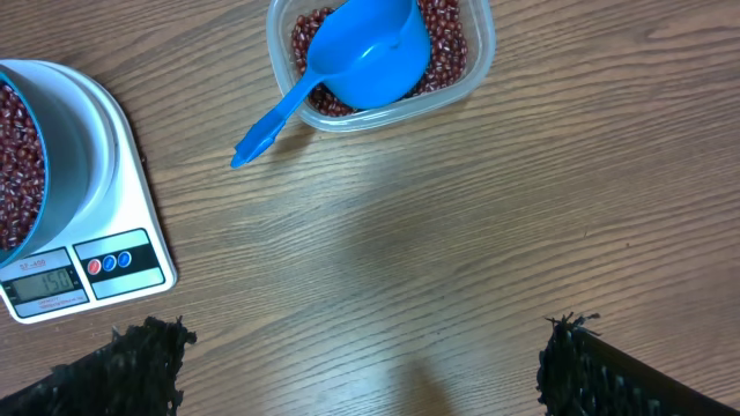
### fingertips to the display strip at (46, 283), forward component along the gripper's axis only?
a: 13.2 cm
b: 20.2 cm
b

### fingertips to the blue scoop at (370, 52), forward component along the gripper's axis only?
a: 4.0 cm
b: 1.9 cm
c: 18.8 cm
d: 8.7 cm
c

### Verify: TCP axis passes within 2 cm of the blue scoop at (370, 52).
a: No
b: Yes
a

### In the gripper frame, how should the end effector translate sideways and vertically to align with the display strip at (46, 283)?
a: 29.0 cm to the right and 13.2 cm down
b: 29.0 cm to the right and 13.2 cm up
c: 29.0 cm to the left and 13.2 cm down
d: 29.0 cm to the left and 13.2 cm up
c

